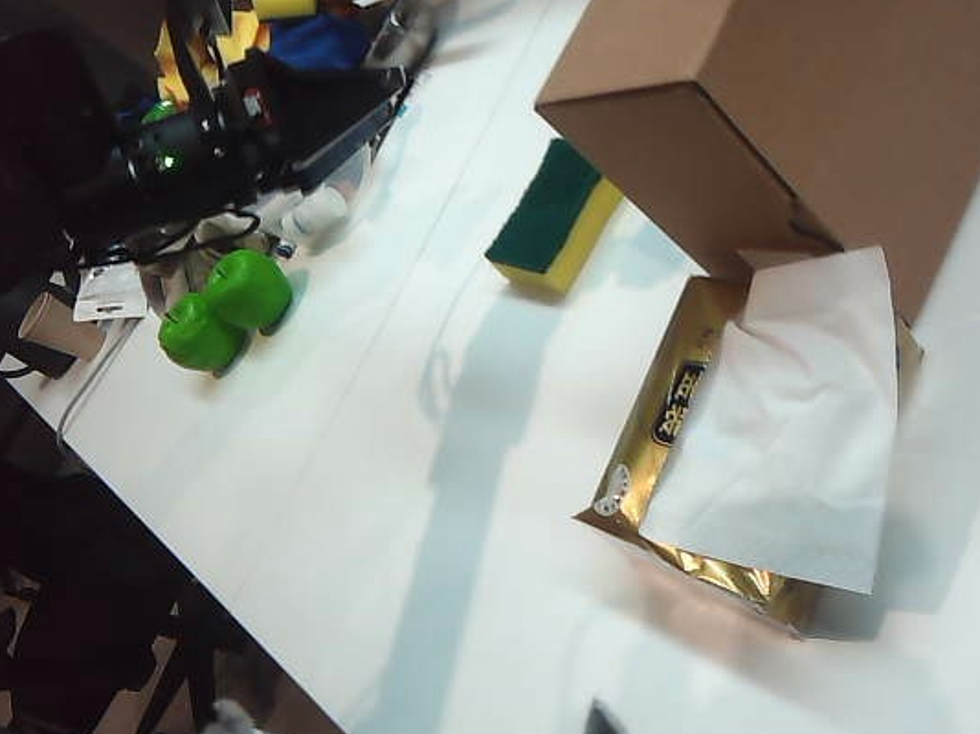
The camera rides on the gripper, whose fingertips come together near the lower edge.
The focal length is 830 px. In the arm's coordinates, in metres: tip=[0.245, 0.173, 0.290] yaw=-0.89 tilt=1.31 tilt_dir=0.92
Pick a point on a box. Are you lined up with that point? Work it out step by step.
Box: at (804, 101)
Going straight down, the gripper lands: below the image
Gap right in the image ~ 0.034 m
Gap up in the image ~ 0.241 m
Image right, in the arm's axes = (cos(yaw), sin(yaw)) = (cos(-0.89), sin(-0.89)) = (0.629, -0.777)
Image up, in the arm's axes = (-sin(yaw), cos(yaw)) = (0.777, 0.629)
Move = gap right * image right + gap up * image up = 0.034 * (0.629, -0.777) + 0.241 * (0.777, 0.629) = (0.209, 0.125) m
Goal = tip + move = (0.245, 0.173) + (0.209, 0.125) = (0.454, 0.298) m
Distance to move = sqrt(0.209**2 + 0.125**2) = 0.244 m
Lined up (within 0.02 m)? 0.244 >= 0.02, so no
